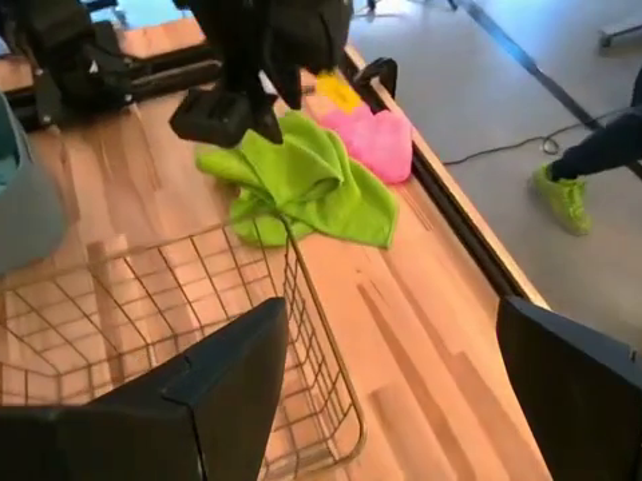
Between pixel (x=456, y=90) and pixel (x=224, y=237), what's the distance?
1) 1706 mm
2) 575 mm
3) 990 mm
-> 1) 1706 mm
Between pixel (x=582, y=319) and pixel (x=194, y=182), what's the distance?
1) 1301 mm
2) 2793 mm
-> 1) 1301 mm
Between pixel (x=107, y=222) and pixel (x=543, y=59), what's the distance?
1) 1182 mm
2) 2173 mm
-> 2) 2173 mm
